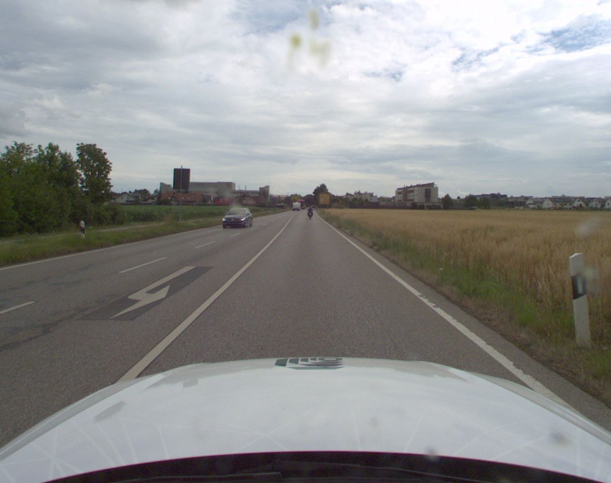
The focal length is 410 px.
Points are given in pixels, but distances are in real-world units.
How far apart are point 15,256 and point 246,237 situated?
11.1 metres

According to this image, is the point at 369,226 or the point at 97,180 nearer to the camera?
the point at 369,226

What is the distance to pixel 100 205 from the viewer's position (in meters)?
33.0

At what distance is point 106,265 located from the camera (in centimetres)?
1122

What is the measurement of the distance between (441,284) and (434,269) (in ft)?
5.14

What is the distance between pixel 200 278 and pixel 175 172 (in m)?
23.2

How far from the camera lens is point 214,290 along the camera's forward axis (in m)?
7.79

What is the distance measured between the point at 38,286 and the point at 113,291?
187 cm

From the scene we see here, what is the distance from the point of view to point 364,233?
22.4 metres

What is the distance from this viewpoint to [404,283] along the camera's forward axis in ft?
28.0

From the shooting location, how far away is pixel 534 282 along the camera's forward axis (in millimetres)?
7397

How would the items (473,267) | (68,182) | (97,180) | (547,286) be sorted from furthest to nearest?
1. (97,180)
2. (68,182)
3. (473,267)
4. (547,286)

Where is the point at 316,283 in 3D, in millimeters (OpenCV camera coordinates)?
(225, 820, 8461)

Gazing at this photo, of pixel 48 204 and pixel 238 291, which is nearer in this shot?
pixel 238 291

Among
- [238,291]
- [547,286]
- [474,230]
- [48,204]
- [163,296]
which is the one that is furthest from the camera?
[48,204]

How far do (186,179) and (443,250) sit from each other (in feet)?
76.1

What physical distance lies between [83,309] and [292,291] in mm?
3390

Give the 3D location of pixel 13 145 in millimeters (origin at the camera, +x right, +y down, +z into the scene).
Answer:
(-23764, -7736, 32770)

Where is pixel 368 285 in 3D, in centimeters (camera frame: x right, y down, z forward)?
(124, 84, 826)

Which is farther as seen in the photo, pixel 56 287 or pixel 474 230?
pixel 474 230

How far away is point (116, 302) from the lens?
268 inches

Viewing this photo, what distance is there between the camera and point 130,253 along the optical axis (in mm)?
14602

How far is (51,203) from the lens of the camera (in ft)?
81.1
